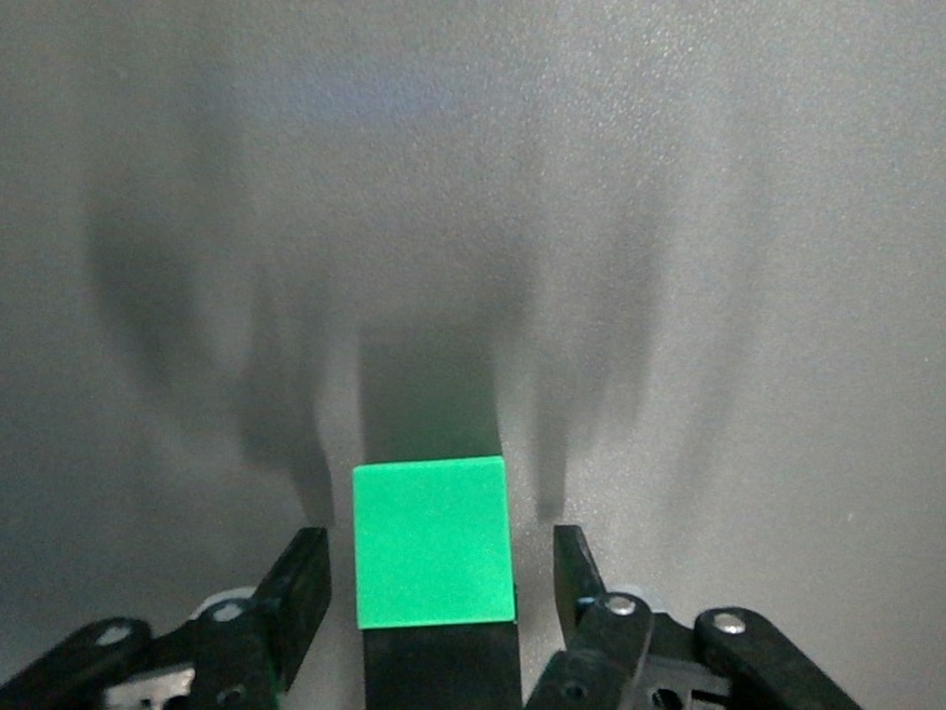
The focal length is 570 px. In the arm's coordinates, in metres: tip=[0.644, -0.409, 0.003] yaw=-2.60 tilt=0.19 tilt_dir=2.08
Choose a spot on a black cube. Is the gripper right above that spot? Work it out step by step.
Black cube: at (444, 669)
Spot straight below the gripper: (441, 578)
Offset right in the picture ≈ 0.002 m
Offset up in the picture ≈ 0.002 m
Picture right, in the arm's axes = (cos(yaw), sin(yaw)) = (cos(-2.60), sin(-2.60)) = (-0.857, -0.516)
Picture up, in the arm's axes = (-sin(yaw), cos(yaw)) = (0.516, -0.857)
Move = offset right · picture right + offset up · picture up = 0.002 · (-0.857, -0.516) + 0.002 · (0.516, -0.857) = (-0.001, -0.003) m
Goal = tip + move = (0.644, -0.409) + (-0.001, -0.003) = (0.643, -0.412) m
Length of the move = √((-0.001)² + (-0.003)²) = 0.003 m
Lined up (within 0.02 m)? 0.003 < 0.02, so yes
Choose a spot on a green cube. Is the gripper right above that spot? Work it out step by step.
Green cube: at (432, 539)
Spot straight below the gripper: (441, 578)
Offset right in the picture ≈ 0.000 m
Offset up in the picture ≈ 0.031 m
Picture right, in the arm's axes = (cos(yaw), sin(yaw)) = (cos(-2.60), sin(-2.60)) = (-0.857, -0.516)
Picture up, in the arm's axes = (-sin(yaw), cos(yaw)) = (0.516, -0.857)
Move = offset right · picture right + offset up · picture up = 0.000 · (-0.857, -0.516) + 0.031 · (0.516, -0.857) = (0.016, -0.027) m
Goal = tip + move = (0.644, -0.409) + (0.016, -0.027) = (0.660, -0.436) m
Length of the move = √(0.016² + (-0.027)²) = 0.031 m
Lined up (within 0.02 m)? 0.031 ≥ 0.02, so no
